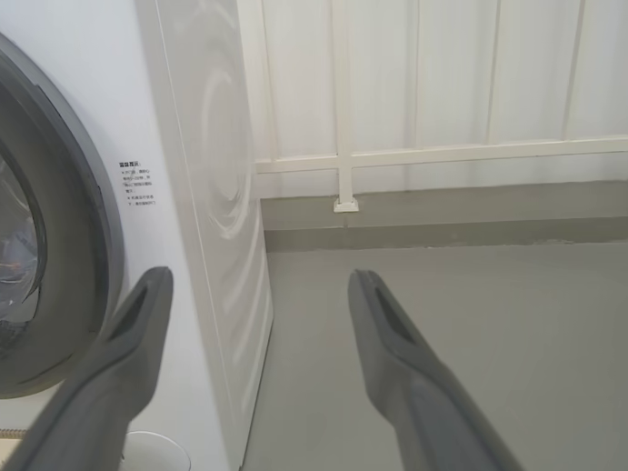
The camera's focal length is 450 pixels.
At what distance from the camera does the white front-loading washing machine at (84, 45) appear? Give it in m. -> 0.372
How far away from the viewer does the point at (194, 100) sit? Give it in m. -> 0.496
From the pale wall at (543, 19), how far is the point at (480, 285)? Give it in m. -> 0.721
